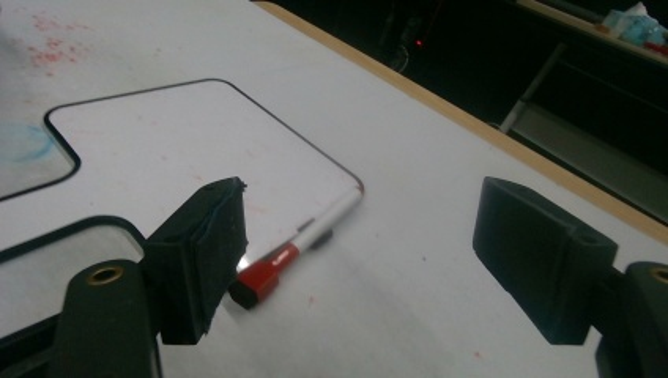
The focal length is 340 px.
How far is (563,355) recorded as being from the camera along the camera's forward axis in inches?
8.48

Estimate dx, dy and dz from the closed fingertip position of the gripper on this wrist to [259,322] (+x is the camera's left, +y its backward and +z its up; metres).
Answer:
(0.048, -0.068, -0.064)

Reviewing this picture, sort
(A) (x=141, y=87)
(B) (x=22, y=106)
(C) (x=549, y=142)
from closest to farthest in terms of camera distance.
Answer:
1. (B) (x=22, y=106)
2. (A) (x=141, y=87)
3. (C) (x=549, y=142)

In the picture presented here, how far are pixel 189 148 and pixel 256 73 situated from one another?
0.538 feet

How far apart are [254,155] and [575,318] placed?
241 millimetres

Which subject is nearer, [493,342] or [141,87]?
[493,342]

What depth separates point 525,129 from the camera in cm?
155.3

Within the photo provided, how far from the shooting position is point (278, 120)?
0.323m

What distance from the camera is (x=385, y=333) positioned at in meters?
0.195

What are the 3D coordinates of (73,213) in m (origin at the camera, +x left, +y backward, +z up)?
(0.150, -0.195, -0.014)

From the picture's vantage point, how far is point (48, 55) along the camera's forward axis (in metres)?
0.310

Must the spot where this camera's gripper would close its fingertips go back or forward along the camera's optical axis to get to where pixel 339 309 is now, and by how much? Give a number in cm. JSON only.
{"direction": "forward", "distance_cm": 8.6}

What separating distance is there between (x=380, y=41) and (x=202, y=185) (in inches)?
69.04

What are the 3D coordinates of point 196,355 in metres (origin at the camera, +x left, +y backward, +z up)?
(0.065, -0.161, -0.079)

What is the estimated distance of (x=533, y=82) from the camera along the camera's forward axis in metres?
1.456

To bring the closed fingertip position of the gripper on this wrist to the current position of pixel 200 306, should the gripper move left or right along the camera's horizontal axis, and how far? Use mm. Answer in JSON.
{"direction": "left", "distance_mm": 36}

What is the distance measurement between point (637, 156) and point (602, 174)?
0.423 feet

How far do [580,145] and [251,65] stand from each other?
155.1cm

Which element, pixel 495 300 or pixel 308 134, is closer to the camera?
pixel 495 300

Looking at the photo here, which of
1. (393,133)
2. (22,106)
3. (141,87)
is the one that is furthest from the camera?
(393,133)

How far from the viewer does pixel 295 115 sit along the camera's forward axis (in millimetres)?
342

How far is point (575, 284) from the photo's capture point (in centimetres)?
6.7

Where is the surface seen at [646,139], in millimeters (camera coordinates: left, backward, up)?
(-1198, -1301, 189)

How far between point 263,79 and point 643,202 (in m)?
1.680

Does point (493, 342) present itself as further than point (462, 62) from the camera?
No

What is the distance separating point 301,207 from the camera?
0.808 ft

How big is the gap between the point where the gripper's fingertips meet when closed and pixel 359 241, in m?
0.133
